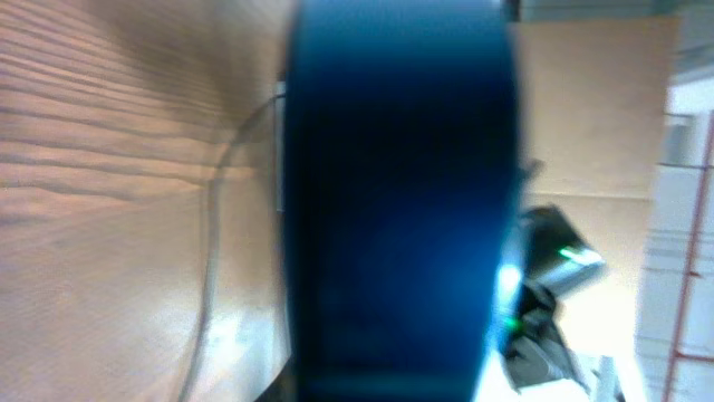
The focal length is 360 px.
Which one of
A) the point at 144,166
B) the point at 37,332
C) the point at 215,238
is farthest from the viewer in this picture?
the point at 215,238

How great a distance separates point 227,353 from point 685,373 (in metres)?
4.46

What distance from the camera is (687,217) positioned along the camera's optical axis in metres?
3.06

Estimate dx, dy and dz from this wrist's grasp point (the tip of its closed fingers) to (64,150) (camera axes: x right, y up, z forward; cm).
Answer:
(-18.7, 6.6, 13.3)

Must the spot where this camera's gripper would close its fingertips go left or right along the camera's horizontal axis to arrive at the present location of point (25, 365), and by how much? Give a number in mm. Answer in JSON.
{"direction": "left", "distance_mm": 198}

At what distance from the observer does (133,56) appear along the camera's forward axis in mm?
279

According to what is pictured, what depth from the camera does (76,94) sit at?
235 mm

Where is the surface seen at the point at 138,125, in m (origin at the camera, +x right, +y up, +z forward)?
(-0.177, 0.061, 0.288)

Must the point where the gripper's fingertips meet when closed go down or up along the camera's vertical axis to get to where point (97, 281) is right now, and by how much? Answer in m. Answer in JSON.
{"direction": "down", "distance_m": 0.024}

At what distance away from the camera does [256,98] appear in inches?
19.36

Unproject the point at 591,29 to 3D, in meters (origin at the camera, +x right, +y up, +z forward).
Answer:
(0.537, 0.398, 0.831)

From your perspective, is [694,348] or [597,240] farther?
[694,348]

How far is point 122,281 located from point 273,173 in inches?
12.19

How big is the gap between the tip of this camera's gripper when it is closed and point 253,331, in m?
0.48

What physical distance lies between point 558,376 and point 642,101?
80.7 cm

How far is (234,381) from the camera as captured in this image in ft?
1.56

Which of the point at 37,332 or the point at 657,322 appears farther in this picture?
the point at 657,322

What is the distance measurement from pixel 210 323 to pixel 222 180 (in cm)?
16.3

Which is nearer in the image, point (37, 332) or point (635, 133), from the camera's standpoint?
point (37, 332)

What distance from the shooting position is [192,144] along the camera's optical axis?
36.0cm

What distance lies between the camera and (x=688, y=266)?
312.2cm

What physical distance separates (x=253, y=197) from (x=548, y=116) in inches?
29.12

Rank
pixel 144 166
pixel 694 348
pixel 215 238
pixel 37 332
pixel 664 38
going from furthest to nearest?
pixel 694 348 → pixel 664 38 → pixel 215 238 → pixel 144 166 → pixel 37 332

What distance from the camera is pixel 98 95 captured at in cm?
25.0

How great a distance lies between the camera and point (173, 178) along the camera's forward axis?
0.33 m

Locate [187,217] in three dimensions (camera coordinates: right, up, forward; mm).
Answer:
(-170, -15, 358)

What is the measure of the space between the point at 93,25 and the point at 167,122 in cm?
9.3
